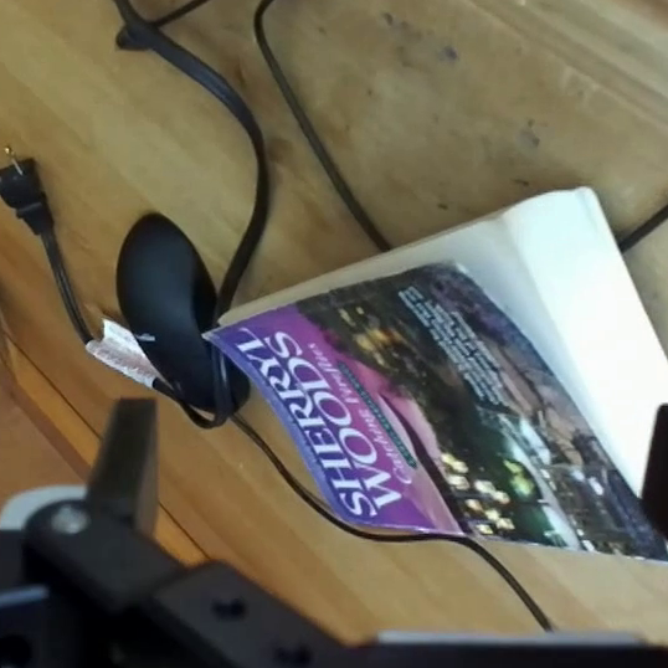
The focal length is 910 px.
<question>If the camera may only move in a straight line, which of the book seen at <460, 371> or the black mouse seen at <162, 276> is the longer trip to bump?</question>
<answer>The black mouse.</answer>
<question>When the black mouse seen at <162, 276> is pulled away from the book seen at <460, 371>, which side of the black mouse seen at <162, 276> goes last, left or right?</question>
<answer>Right.</answer>
<question>From the camera's view, which way should the book seen at <460, 371> not be slid if it is meant to get closer to the black mouse seen at <162, 276> sideways: left or right?</question>
<answer>Right.</answer>
